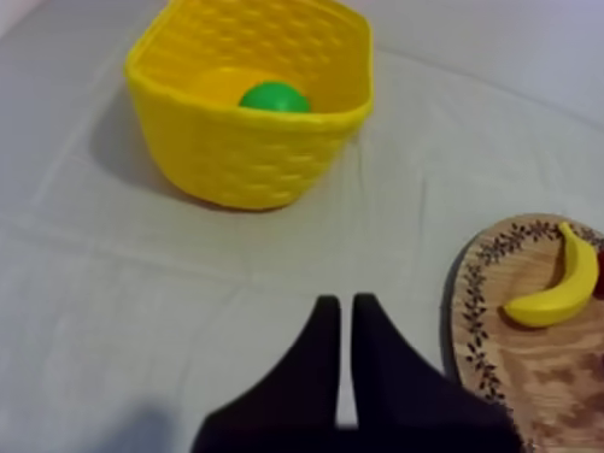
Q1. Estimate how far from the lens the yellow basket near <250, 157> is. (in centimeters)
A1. I'd say 33.5 cm.

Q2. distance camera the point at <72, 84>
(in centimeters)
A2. 46.9 cm or so.

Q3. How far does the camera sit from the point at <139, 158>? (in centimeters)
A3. It's 42.1 cm away.

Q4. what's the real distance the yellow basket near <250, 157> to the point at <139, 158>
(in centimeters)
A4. Straight line: 14.6 cm.

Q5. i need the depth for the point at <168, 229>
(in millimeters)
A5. 380 mm.

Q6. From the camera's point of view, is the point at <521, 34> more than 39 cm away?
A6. Yes

